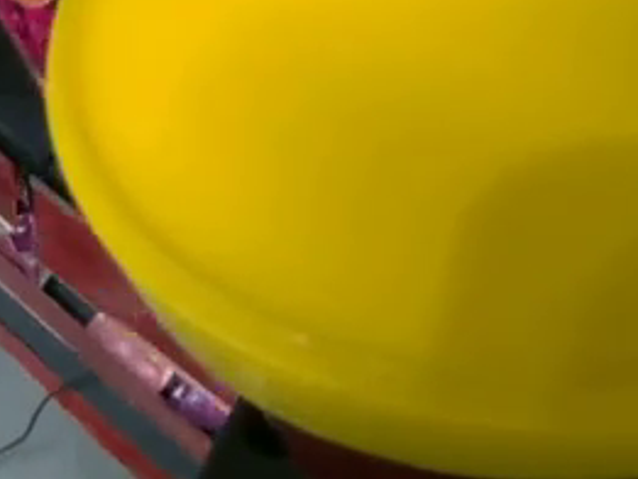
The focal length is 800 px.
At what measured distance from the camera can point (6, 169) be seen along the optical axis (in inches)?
16.86

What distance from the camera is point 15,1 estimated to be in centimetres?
25.6

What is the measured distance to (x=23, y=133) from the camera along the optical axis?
0.434 m

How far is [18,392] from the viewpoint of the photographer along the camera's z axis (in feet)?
4.479
